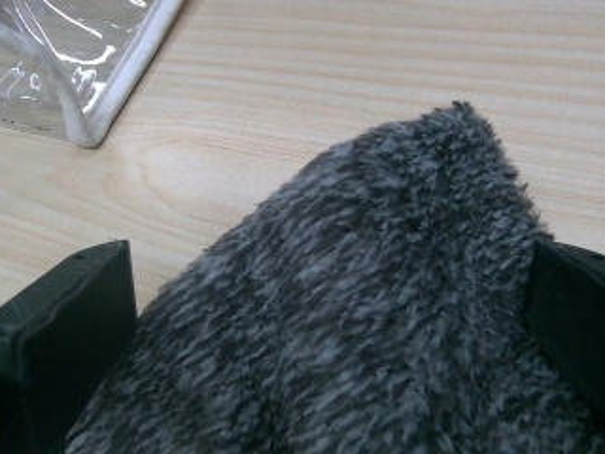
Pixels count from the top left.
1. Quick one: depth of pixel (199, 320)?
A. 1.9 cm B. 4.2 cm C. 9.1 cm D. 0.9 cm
C
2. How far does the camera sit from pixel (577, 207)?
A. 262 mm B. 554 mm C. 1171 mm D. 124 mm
D
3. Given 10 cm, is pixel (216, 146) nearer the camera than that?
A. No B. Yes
A
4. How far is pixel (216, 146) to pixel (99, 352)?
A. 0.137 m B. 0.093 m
B
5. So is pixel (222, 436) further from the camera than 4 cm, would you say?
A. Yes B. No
A
